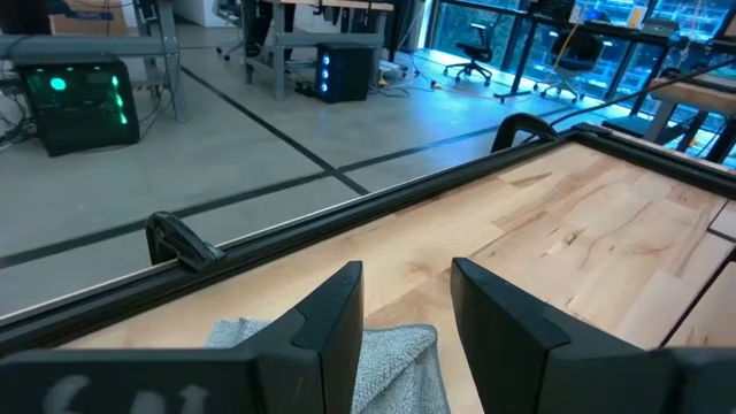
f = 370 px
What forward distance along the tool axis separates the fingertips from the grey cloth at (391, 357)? 91mm.
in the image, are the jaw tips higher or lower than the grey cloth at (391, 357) Higher.
